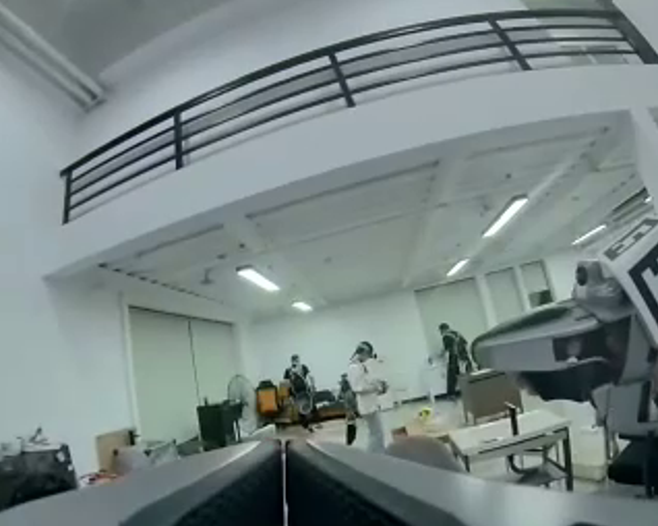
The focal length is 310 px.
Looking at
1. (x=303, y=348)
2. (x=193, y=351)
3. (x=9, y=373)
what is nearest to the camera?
(x=9, y=373)

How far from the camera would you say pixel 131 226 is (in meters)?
2.287

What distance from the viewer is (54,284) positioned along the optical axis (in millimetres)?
2419

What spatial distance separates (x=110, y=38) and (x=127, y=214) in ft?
8.329

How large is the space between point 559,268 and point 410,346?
356.8cm

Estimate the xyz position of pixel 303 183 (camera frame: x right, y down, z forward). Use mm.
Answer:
(-181, -583, 2242)

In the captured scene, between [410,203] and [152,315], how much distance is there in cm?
376.3

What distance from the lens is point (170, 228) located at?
2321 mm

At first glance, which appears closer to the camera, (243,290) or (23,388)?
(23,388)

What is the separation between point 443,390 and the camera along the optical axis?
5818 millimetres

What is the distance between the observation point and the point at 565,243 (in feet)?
19.152

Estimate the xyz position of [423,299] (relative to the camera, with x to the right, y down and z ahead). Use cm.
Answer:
(192.7, 72.1, 631.5)

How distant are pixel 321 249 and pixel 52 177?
3.410m

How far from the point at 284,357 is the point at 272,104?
4.944 meters

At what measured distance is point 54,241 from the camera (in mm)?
2387

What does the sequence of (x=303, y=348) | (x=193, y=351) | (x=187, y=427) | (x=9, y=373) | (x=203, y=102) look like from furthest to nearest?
(x=303, y=348)
(x=193, y=351)
(x=187, y=427)
(x=203, y=102)
(x=9, y=373)

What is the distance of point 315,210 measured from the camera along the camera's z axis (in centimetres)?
313.8

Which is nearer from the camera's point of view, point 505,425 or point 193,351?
point 505,425

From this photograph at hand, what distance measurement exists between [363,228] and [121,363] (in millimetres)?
3326

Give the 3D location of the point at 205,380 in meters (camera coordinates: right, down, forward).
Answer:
(-2.070, 2.002, 4.807)

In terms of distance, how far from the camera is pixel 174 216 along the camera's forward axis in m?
2.252

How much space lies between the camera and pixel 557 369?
0.207 m
